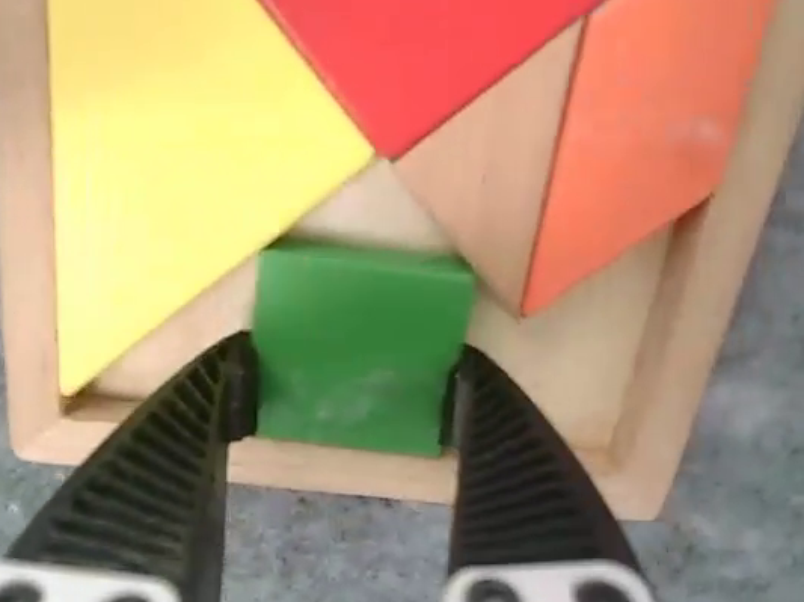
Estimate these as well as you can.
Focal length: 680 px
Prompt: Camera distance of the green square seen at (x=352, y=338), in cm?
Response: 13.0 cm

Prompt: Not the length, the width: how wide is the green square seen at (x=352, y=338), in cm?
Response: 3.9 cm

